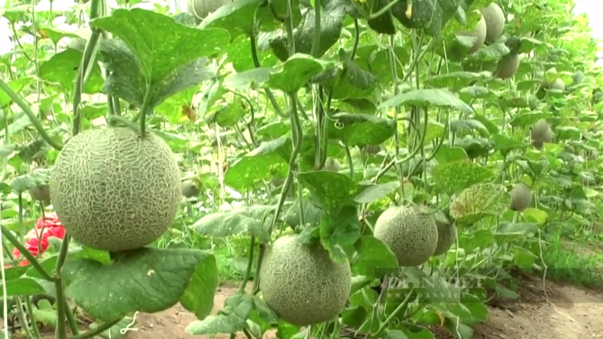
Measured across, the small unripe melon at (116, 188) comes to 14.5 centimetres.
The distance between the camera and the small unripe melon at (116, 188) comes out to 117.7 centimetres.
The real-world length of the green leaf at (145, 283) comes to approximately 18.4 centimetres.
